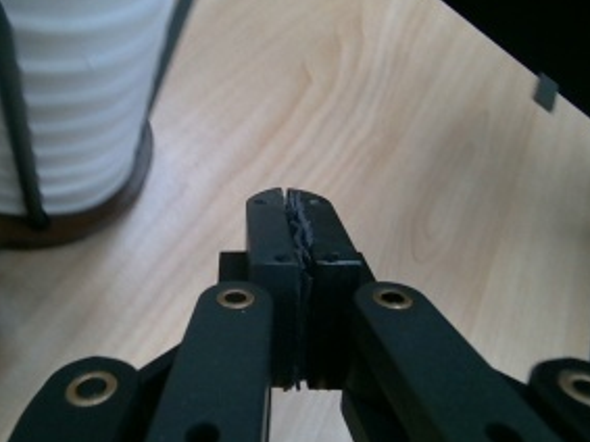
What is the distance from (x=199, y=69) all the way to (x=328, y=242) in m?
0.209

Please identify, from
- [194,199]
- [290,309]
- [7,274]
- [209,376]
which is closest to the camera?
[209,376]

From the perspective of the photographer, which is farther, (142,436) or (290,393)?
(290,393)

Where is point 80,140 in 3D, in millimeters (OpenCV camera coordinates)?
(-72, -27, 144)

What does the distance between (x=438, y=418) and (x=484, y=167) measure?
1.050 feet

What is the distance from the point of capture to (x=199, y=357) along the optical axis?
2.37 inches

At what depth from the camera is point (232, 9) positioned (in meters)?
0.304

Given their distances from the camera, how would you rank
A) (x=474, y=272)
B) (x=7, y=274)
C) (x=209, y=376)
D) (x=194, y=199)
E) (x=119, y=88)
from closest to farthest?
(x=209, y=376), (x=119, y=88), (x=7, y=274), (x=194, y=199), (x=474, y=272)

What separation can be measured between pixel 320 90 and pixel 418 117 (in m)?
0.079

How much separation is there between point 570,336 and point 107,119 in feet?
0.980

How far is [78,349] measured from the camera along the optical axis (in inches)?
6.68

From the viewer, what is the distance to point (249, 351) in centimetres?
6.2

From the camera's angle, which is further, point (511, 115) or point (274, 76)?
point (511, 115)

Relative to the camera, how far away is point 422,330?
69 millimetres

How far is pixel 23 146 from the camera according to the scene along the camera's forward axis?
0.412 ft

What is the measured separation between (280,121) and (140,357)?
0.524ft

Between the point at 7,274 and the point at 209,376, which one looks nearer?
the point at 209,376

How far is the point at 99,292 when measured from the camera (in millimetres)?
183

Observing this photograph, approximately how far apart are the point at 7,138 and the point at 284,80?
19.6 centimetres

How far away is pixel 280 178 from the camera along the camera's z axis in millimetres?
255

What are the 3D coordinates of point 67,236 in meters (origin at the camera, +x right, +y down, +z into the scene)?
(-0.095, 0.007, 0.179)

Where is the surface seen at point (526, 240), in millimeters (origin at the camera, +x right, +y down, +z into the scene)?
(155, 13, 326)

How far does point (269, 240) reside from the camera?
88mm
